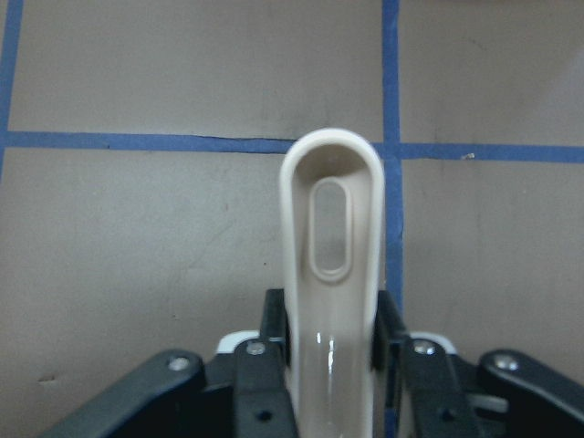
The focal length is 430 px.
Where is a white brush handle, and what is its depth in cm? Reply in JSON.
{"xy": [331, 171], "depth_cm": 15.7}
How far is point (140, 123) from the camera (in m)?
0.258
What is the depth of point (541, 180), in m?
0.252
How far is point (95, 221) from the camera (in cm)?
25.1
